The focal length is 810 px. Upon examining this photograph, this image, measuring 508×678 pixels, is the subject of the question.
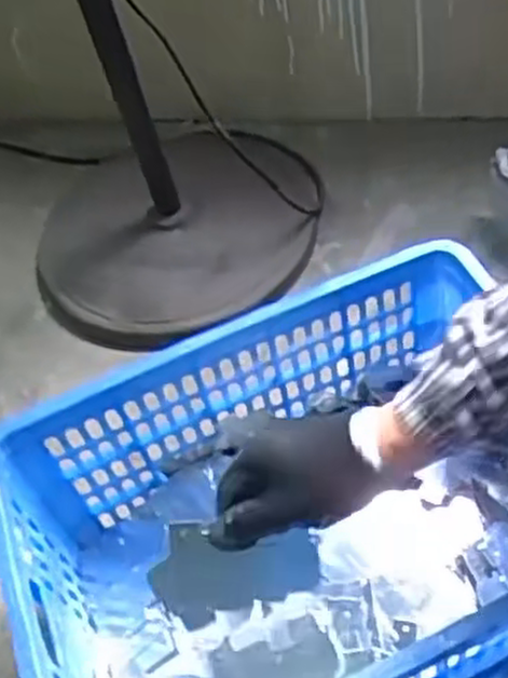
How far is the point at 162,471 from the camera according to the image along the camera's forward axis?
33.00 inches

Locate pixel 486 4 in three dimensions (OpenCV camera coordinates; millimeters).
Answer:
(316, -451, 1087)

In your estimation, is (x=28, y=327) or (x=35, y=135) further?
(x=35, y=135)

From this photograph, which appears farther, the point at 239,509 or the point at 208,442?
the point at 208,442

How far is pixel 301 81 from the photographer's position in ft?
3.94

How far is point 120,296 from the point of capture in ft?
3.52

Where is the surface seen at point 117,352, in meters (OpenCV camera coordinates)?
(-0.176, 0.018, 1.060)

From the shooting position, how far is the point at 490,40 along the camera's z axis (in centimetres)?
112.9

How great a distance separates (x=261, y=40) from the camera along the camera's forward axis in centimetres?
115.1

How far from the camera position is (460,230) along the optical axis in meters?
1.11

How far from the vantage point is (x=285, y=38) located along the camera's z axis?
45.04 inches

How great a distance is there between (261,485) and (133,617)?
0.30 metres

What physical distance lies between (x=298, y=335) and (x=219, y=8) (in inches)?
21.65

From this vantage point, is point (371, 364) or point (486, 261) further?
point (486, 261)

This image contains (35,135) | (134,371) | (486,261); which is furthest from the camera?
(35,135)

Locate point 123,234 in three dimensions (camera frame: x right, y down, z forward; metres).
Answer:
(-0.178, -0.143, 1.129)

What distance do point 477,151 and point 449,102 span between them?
8.5 cm

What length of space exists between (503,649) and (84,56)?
977mm

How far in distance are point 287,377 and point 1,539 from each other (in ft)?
1.03

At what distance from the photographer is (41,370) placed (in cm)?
106.7

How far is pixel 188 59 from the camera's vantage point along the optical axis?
1180 millimetres

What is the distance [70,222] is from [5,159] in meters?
0.19

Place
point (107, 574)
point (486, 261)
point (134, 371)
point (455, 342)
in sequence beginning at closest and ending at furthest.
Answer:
point (455, 342) < point (134, 371) < point (107, 574) < point (486, 261)
